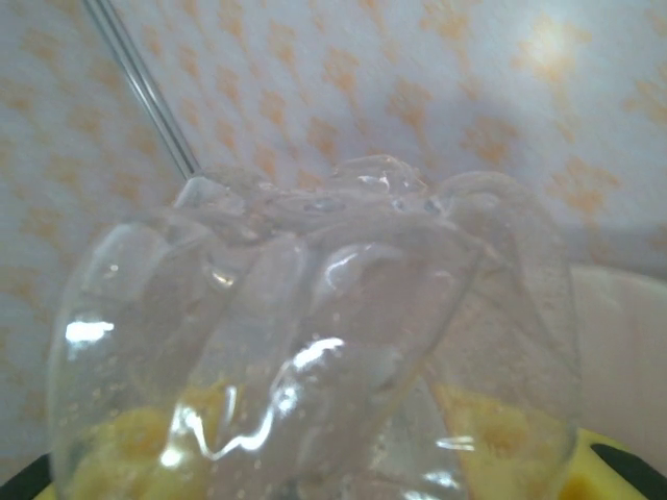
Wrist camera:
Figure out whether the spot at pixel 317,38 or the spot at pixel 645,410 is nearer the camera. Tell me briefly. Closer: the spot at pixel 645,410
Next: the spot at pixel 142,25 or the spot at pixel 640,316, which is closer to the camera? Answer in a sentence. The spot at pixel 640,316 sits closer.
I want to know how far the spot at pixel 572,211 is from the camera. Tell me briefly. Approximately 378 mm.
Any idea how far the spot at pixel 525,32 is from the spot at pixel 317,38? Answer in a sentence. That's roughly 230 mm.
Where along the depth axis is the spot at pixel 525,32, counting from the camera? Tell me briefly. 329 mm.
